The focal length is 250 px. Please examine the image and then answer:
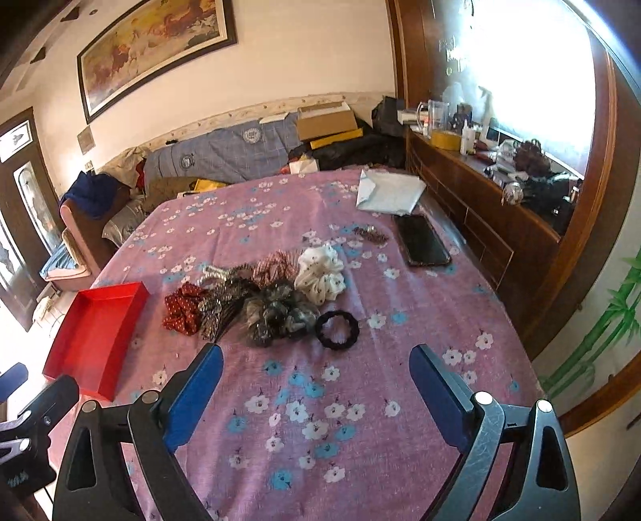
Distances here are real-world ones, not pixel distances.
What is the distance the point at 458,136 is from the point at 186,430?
0.864 metres

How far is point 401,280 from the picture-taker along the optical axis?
0.366m

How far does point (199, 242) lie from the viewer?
20.43 inches

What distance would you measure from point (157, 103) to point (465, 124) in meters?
2.306

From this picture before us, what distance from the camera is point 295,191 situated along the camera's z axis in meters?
0.642

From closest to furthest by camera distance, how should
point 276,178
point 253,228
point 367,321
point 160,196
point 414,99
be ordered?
point 367,321, point 253,228, point 276,178, point 414,99, point 160,196

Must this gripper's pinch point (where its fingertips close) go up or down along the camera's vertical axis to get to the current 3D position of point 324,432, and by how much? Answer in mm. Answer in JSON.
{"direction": "down", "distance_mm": 127}

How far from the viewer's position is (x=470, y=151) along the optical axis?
578 mm

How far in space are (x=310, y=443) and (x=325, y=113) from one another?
1.424m

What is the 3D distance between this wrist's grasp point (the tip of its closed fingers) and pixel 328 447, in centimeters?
15.9

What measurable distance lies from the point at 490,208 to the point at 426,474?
55.4 cm

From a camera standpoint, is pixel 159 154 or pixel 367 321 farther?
pixel 159 154

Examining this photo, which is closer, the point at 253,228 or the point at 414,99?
the point at 253,228

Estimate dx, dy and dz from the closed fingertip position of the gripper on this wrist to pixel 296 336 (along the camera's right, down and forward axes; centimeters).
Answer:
(-2.6, 3.5, 16.0)

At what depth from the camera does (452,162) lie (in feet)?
1.901

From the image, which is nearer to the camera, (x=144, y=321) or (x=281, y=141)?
(x=144, y=321)

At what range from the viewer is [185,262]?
0.470 meters

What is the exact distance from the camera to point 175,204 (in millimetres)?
736

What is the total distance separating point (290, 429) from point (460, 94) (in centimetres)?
135.4

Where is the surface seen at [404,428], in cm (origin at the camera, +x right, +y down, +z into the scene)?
(9.2, 15.9, 21.1)

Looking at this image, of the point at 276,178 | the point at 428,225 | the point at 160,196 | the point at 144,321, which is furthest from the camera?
the point at 160,196

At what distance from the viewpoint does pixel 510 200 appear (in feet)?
1.126

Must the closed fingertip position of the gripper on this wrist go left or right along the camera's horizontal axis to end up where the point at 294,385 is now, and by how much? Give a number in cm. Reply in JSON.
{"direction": "left", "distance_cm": 2.6}

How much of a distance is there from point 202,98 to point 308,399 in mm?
2191

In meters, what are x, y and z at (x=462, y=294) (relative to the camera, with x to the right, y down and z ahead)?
(0.221, 0.028, 0.326)

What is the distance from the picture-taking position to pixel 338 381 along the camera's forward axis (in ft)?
0.865

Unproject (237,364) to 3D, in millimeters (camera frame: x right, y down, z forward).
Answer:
(-101, 113, 290)
